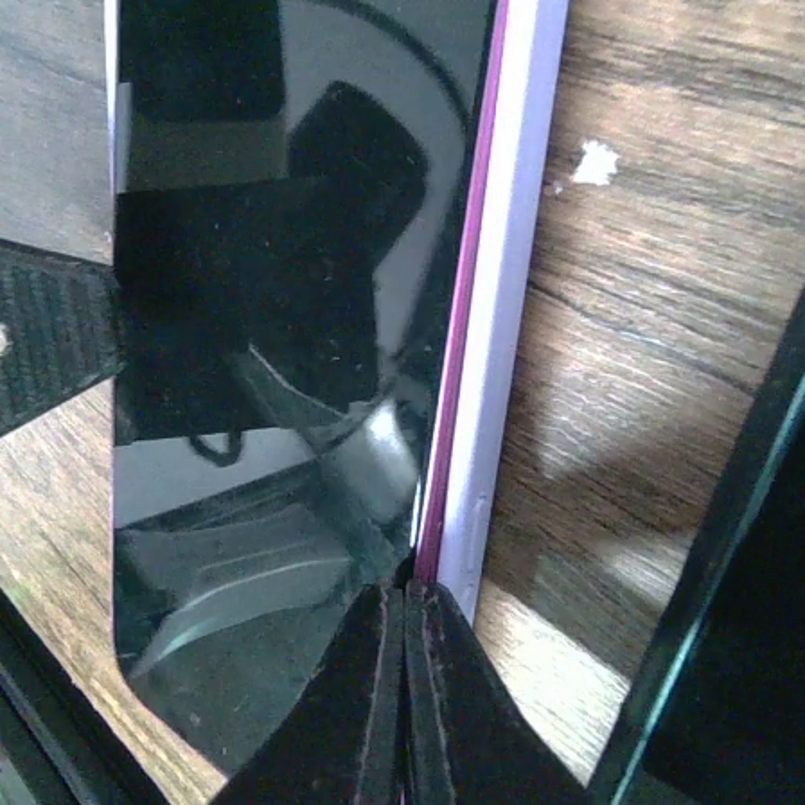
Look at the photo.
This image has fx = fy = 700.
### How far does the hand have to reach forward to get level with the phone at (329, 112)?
~2.2 cm

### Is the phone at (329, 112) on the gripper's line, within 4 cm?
No

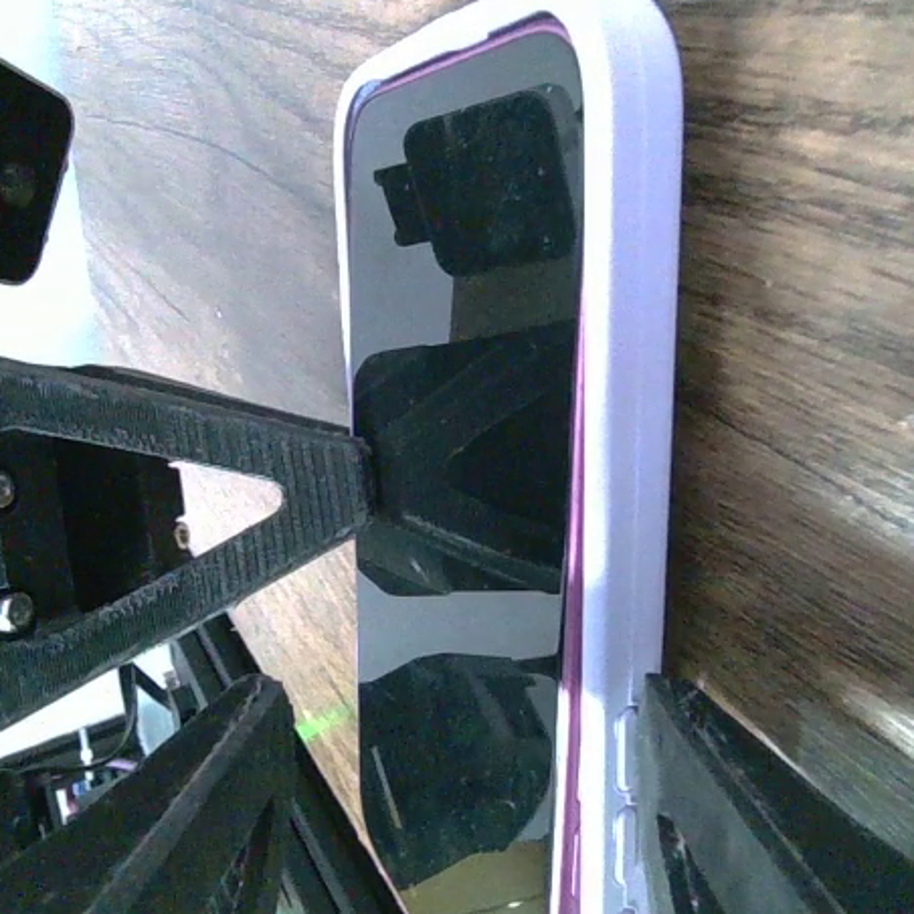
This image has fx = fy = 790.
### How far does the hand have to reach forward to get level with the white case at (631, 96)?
~1.6 cm

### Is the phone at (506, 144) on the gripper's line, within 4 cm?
No

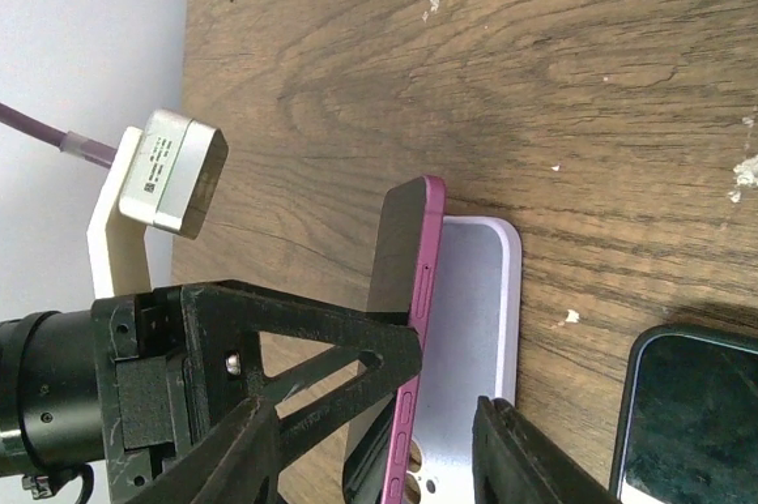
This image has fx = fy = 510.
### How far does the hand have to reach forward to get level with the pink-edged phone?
~11.0 cm

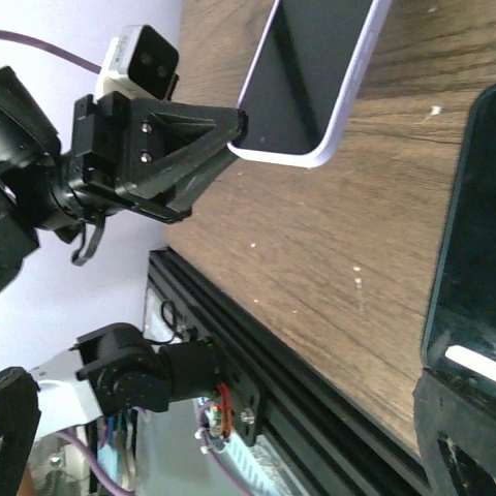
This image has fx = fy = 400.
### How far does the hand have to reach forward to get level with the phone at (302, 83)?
~16.0 cm

